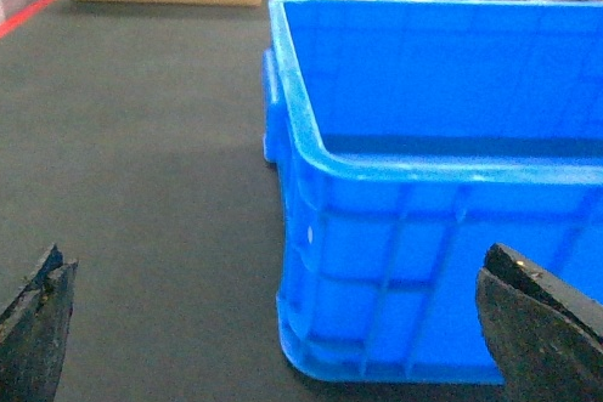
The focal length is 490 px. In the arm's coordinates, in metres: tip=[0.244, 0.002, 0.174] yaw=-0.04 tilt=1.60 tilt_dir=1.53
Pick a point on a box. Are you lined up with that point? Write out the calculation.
Box: pixel (441, 253)
Spot straight below the gripper: below the picture
Error right in the picture: about 0.100 m
Error up in the picture: about 0.122 m
Picture right, in the arm's axes = (cos(yaw), sin(yaw)) = (cos(-0.04), sin(-0.04)) = (0.999, -0.040)
Picture up, in the arm's axes = (-sin(yaw), cos(yaw)) = (0.040, 0.999)
Move = error right * picture right + error up * picture up = 0.100 * (0.999, -0.040) + 0.122 * (0.040, 0.999) = (0.105, 0.118) m
New position = tip + move = (0.244, 0.002) + (0.105, 0.118) = (0.349, 0.120) m
Distance to move = sqrt(0.105^2 + 0.118^2) = 0.158 m
Lined up (within 0.02 m)? 0.158 >= 0.02, so no
